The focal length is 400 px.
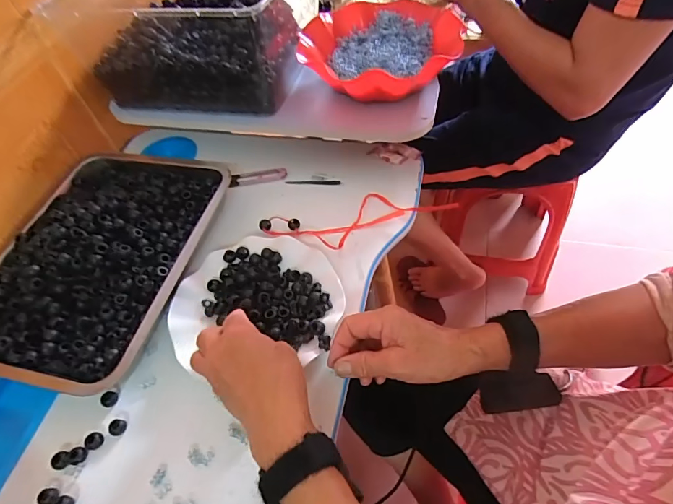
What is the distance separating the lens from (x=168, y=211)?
0.524 meters

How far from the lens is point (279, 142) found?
606 mm

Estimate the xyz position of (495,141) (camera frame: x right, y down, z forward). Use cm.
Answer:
(29.5, -20.5, 73.3)

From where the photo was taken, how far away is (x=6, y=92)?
49.7 cm

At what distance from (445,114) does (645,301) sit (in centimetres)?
75.4

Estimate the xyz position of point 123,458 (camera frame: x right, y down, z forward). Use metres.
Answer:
(-0.200, 0.196, 0.390)

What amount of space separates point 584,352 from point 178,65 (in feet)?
1.848

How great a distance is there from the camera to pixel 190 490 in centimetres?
36.7

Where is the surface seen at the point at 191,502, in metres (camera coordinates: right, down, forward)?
(-0.127, 0.222, 0.362)

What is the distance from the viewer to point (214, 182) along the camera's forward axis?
0.540 meters

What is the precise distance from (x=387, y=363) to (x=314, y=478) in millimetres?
118

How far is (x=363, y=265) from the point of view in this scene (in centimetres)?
49.0

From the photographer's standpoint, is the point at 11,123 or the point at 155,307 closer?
the point at 155,307

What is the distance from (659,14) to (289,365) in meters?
0.607

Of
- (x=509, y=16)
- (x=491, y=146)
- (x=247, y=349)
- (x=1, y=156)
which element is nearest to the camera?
(x=247, y=349)

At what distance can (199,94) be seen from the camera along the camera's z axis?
21.88 inches

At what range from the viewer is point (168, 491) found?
0.369m

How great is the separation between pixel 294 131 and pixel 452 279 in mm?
636

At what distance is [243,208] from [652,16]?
1.909ft

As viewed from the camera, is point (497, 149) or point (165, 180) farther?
point (497, 149)

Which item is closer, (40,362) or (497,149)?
(40,362)

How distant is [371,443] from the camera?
0.598 m

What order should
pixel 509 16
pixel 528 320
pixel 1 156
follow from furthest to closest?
pixel 509 16 → pixel 1 156 → pixel 528 320
